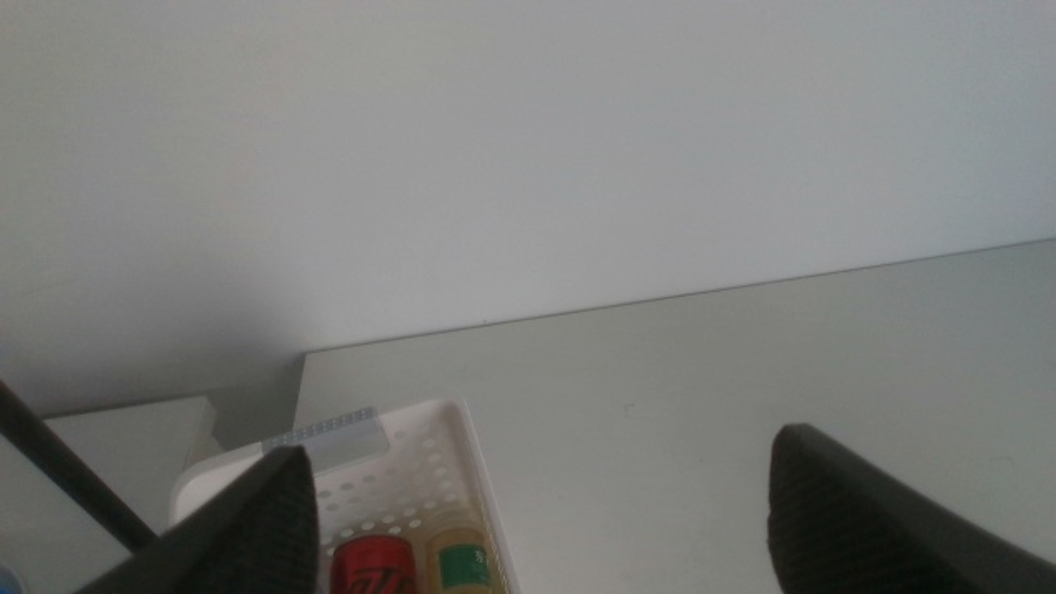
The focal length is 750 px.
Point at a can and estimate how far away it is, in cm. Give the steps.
Position in the image: (372, 570)
Edge pixels: (332, 564), (414, 564)
Apparent size = 414 − 332 = 82 px
True size ≈ 5.4 cm
Distance from the camera = focal length × true size ÷ apparent size = 750 × 5.4 ÷ 82 = 49.4 cm
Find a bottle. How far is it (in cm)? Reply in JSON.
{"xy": [456, 545], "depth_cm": 48.2}
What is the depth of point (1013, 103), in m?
0.58
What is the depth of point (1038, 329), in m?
0.61
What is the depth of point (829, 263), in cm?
68.7
